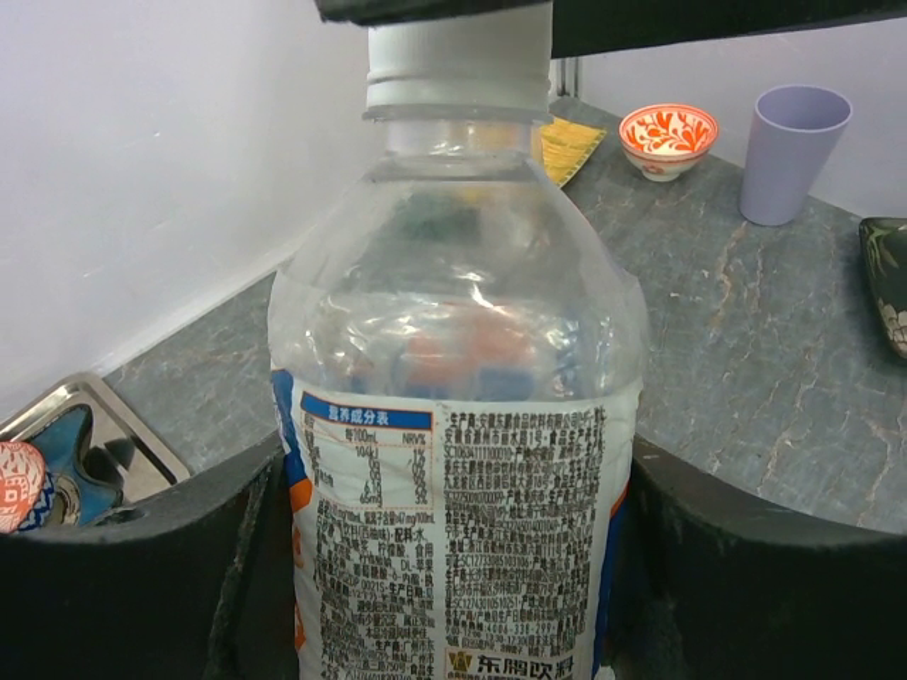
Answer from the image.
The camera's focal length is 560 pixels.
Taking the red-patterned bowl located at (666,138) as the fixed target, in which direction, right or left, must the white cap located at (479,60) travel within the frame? right
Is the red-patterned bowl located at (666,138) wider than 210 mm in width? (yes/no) no
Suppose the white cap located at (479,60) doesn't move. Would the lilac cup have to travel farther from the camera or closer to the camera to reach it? closer
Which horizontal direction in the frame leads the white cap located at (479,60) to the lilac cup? right
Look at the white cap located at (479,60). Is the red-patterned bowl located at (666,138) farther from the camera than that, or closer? farther
